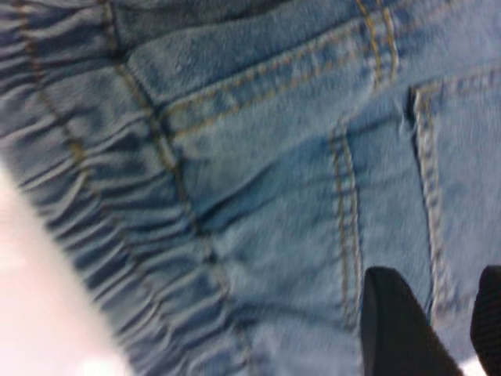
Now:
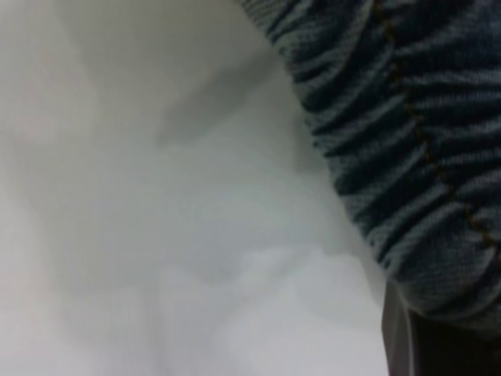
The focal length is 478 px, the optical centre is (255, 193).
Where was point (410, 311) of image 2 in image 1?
on the gripper
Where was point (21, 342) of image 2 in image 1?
out of view
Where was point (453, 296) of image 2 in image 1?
on the gripper
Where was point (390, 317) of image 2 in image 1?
on the gripper
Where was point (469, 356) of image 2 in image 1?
on the gripper
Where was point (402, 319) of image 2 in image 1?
on the gripper
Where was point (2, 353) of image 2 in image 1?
out of view
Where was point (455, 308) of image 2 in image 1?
on the gripper
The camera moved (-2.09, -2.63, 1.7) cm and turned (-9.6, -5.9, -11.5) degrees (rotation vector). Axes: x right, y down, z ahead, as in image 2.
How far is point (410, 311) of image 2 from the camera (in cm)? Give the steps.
Match in image 1: it moves with the camera, so can't triangulate
Estimated depth ≈ 10.3 cm
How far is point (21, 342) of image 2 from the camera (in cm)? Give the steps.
Match in image 1: out of view, so can't triangulate
Estimated depth ≈ 13.8 cm
